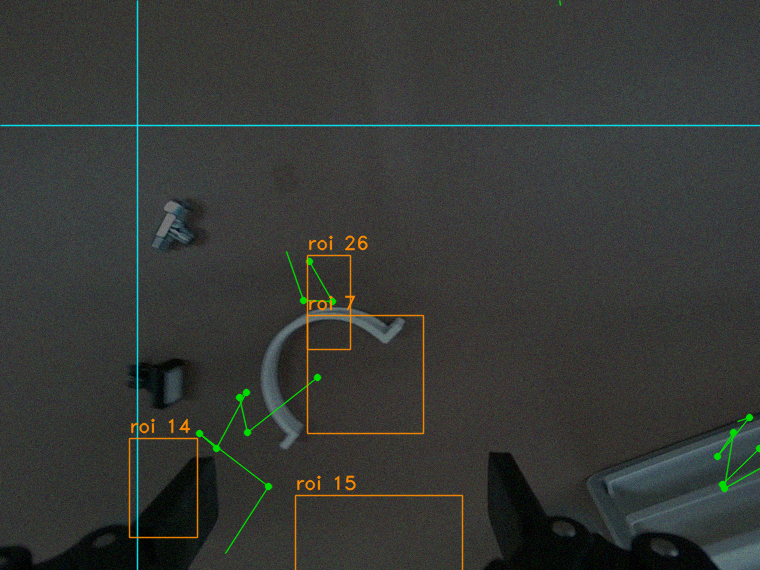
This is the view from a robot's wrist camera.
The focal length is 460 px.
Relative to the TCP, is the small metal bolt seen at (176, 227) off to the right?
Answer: No.
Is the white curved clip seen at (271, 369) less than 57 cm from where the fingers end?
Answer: Yes.
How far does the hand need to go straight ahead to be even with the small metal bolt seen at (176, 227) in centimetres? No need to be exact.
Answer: Roughly 33 cm.
